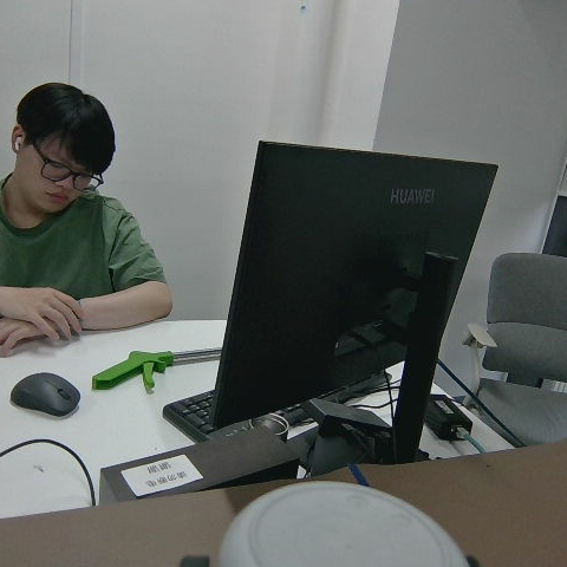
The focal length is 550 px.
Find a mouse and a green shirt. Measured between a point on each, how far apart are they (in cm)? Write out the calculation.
Mouse: pixel (46, 392), depth ~ 82.5 cm
Green shirt: pixel (88, 251), depth ~ 122.2 cm
Offset across the image ~ 24.9 cm
Depth offset = 122.2 - 82.5 = 39.7 cm
Total distance = sqrt(offset across the image**2 + depth offset**2) = sqrt(24.9**2 + 39.7**2) = 46.9 cm
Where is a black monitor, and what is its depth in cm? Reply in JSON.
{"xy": [343, 223], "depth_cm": 61.9}
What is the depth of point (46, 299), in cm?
102.6
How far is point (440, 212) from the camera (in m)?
0.766
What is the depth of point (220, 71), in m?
2.288
